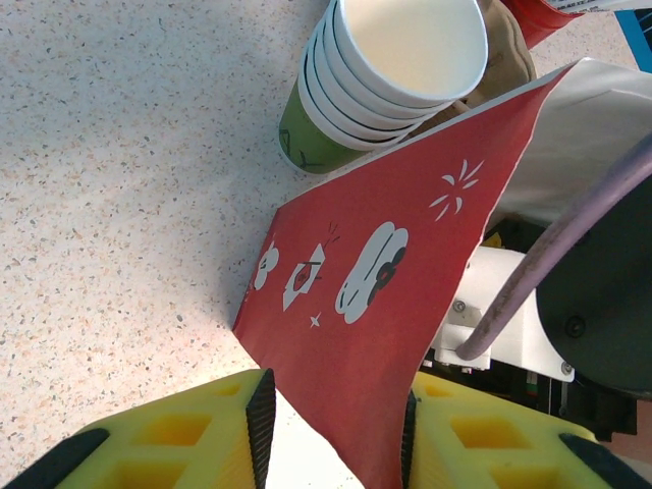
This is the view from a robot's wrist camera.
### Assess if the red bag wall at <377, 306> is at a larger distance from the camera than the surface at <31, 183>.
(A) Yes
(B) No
(B)

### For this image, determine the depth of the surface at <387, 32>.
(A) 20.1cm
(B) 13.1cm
(A)

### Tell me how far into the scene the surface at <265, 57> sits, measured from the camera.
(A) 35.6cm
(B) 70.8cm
(A)

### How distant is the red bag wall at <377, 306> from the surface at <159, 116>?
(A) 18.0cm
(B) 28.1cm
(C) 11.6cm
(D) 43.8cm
(B)

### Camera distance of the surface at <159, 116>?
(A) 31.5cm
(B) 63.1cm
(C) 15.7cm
(A)

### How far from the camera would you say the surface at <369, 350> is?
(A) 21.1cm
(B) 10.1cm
(B)

